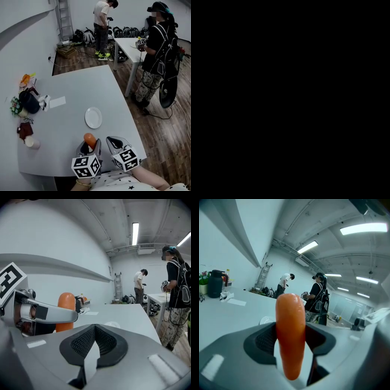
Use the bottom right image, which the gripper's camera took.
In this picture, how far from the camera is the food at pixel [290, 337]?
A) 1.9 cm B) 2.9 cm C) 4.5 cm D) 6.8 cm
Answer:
D) 6.8 cm
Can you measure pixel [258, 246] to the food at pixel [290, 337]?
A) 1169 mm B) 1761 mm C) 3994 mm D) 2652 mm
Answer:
B) 1761 mm
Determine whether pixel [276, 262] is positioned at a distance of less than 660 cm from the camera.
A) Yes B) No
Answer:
A) Yes
